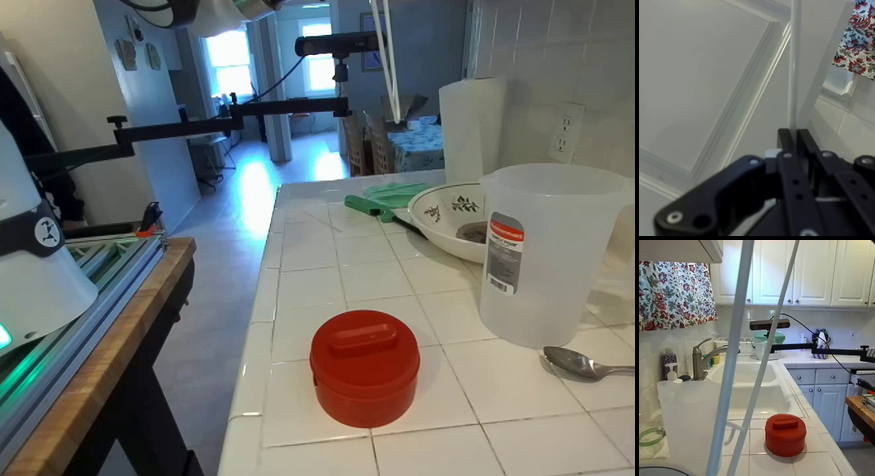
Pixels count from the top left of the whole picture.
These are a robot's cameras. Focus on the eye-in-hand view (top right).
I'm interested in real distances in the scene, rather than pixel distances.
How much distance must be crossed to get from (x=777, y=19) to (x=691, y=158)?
0.20 metres

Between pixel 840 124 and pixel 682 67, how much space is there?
0.46 metres

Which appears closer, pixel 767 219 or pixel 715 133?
pixel 767 219

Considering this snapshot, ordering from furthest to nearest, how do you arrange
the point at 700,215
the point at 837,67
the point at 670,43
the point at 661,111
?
the point at 837,67 > the point at 670,43 > the point at 661,111 > the point at 700,215

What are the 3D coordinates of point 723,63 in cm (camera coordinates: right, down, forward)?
(-3.9, -6.3, 27.8)

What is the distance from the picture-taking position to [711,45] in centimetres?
28.1

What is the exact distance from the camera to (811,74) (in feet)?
0.94

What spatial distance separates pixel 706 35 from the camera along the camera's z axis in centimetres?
28.4

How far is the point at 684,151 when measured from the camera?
0.25m

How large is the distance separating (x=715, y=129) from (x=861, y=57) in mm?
513

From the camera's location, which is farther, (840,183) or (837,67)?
(837,67)

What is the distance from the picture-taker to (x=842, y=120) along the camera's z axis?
2.035 feet

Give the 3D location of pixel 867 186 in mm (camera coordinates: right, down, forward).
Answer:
(43, 27, 95)

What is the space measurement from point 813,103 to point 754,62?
0.275ft

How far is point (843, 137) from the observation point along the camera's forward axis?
0.61 metres

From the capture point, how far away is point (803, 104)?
275mm

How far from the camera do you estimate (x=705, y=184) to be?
0.10m
